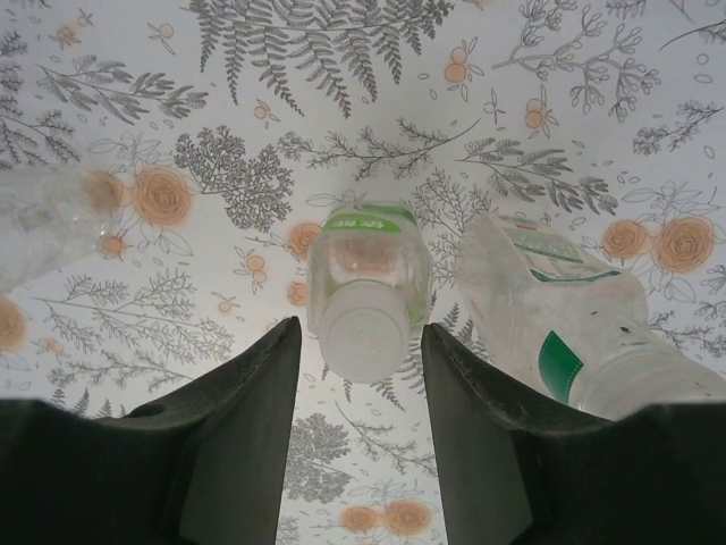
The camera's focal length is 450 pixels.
- Measure how far the green-labelled bottle at 365,256 and the whitish cap at 365,324 are from each other. (Unit: cm) Format: JSON
- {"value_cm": 4.7}
- Is the green-labelled bottle at 365,256 or point 530,185 the nearer one? Format: JSON
- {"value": "green-labelled bottle at 365,256"}
- Could you estimate how far point 357,250 is from the camera? (Unit: cm) Format: JSON
- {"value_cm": 19.6}
